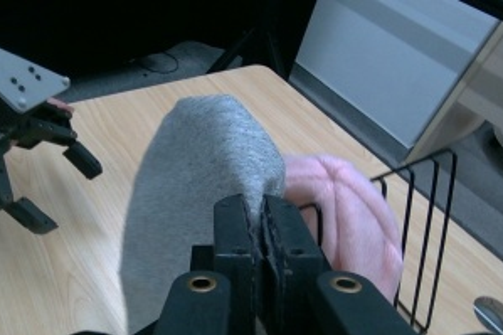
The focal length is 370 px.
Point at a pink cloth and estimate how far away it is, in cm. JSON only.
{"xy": [327, 184], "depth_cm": 23.1}
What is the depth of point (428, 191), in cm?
143.9
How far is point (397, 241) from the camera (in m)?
0.246
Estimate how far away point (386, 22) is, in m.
1.398
